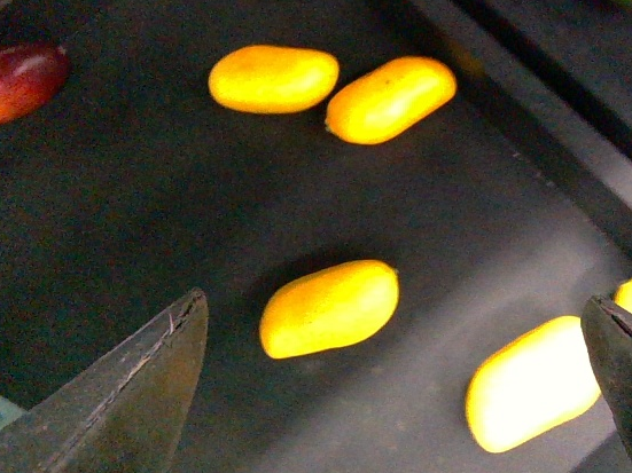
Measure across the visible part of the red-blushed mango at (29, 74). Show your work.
Actual size ≈ 6.8 cm
Edges: (29, 44), (29, 113)
Size in the image = 113 − 44 = 69 px
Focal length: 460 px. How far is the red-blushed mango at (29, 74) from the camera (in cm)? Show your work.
Distance from the camera = focal length × actual size ÷ size in the image = 460 × 6.8 ÷ 69 = 45.3 cm
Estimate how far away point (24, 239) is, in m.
0.429
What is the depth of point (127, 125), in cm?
45.6
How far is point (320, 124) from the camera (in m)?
0.430
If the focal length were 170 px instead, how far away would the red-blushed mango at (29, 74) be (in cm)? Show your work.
Distance from the camera = focal length × actual size ÷ size in the image = 170 × 6.8 ÷ 69 = 16.8 cm
